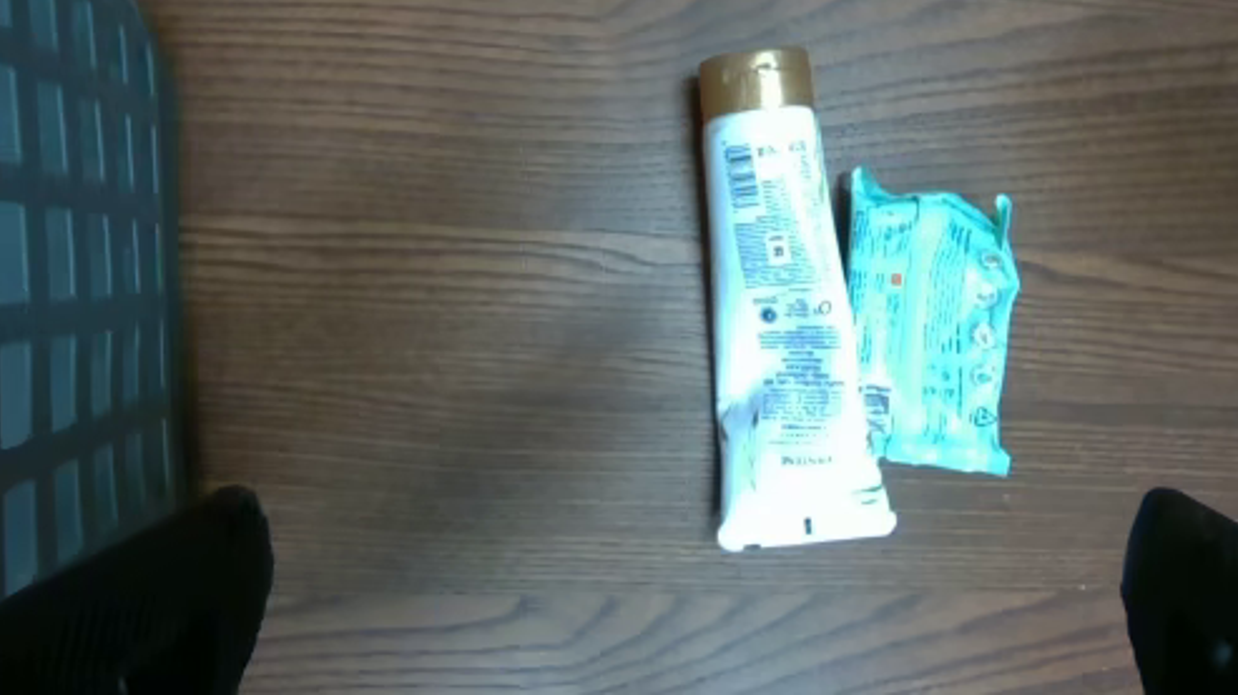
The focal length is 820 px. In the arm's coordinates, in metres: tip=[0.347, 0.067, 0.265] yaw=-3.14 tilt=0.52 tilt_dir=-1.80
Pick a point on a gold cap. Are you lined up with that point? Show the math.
Gold cap: at (762, 79)
Going straight down, the gripper lands at: (600, 350)
Offset right in the image ≈ 0.061 m
Offset up in the image ≈ 0.114 m
Image right, in the arm's axes = (cos(yaw), sin(yaw)) = (cos(-3.14), sin(-3.14)) = (-1.000, -0.002)
Image up, in the arm's axes = (-sin(yaw), cos(yaw)) = (0.002, -1.000)
Move = offset right · image right + offset up · image up = 0.061 · (-1.000, -0.002) + 0.114 · (0.002, -1.000) = (-0.061, -0.114) m
New position = tip + move = (0.347, 0.067) + (-0.061, -0.114) = (0.286, -0.047) m
Distance to move = √((-0.061)² + (-0.114)²) = 0.129 m
Lined up (within 0.02 m)? 0.129 ≥ 0.02, so no
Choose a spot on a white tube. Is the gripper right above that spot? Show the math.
White tube: at (799, 477)
Going straight down, the gripper lands at: (600, 350)
Offset right in the image ≈ 0.082 m
Offset up in the image ≈ -0.050 m
Image right, in the arm's axes = (cos(yaw), sin(yaw)) = (cos(-3.14), sin(-3.14)) = (-1.000, -0.002)
Image up, in the arm's axes = (-sin(yaw), cos(yaw)) = (0.002, -1.000)
Move = offset right · image right + offset up · image up = 0.082 · (-1.000, -0.002) + (-0.050) · (0.002, -1.000) = (-0.082, 0.050) m
New position = tip + move = (0.347, 0.067) + (-0.082, 0.050) = (0.265, 0.117) m
Distance to move = √((-0.082)² + 0.050²) = 0.096 m
Lined up (within 0.02 m)? 0.096 ≥ 0.02, so no
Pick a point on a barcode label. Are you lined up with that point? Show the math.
Barcode label: at (739, 156)
Going straight down, the gripper lands at: (600, 350)
Offset right in the image ≈ 0.053 m
Offset up in the image ≈ 0.082 m
Image right, in the arm's axes = (cos(yaw), sin(yaw)) = (cos(-3.14), sin(-3.14)) = (-1.000, -0.002)
Image up, in the arm's axes = (-sin(yaw), cos(yaw)) = (0.002, -1.000)
Move = offset right · image right + offset up · image up = 0.053 · (-1.000, -0.002) + 0.082 · (0.002, -1.000) = (-0.053, -0.082) m
New position = tip + move = (0.347, 0.067) + (-0.053, -0.082) = (0.294, -0.015) m
Distance to move = √((-0.053)² + (-0.082)²) = 0.098 m
Lined up (within 0.02 m)? 0.098 ≥ 0.02, so no
